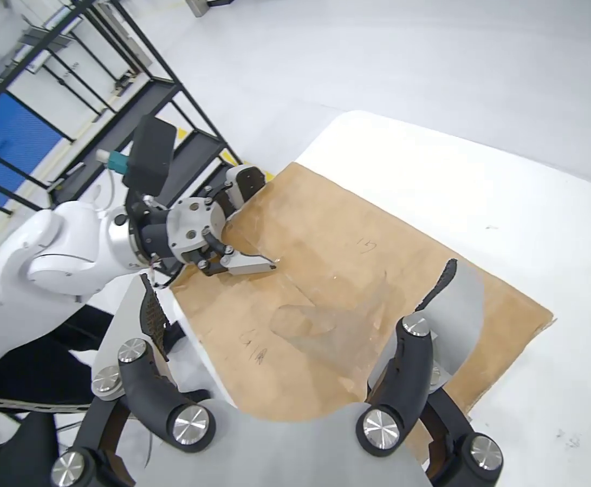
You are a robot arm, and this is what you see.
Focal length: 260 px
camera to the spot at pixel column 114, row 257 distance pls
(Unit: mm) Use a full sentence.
The distance from the camera to the spot at pixel column 114, row 257 is 277 mm.
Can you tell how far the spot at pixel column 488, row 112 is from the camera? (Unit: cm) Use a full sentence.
Looking through the camera, the spot at pixel column 488, row 112 is about 122.1 cm away.
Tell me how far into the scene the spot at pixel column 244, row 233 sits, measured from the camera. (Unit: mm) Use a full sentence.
The camera sees the spot at pixel column 244, row 233 at a depth of 332 mm.
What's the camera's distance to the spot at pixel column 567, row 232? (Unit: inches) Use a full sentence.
From the lens, the spot at pixel column 567, row 232 is about 12.9 in away.
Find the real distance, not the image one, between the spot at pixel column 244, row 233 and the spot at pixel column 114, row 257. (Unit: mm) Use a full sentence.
The actual distance between the spot at pixel column 244, row 233 and the spot at pixel column 114, row 257 is close to 142 mm.
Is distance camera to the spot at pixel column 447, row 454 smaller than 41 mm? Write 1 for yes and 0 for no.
0
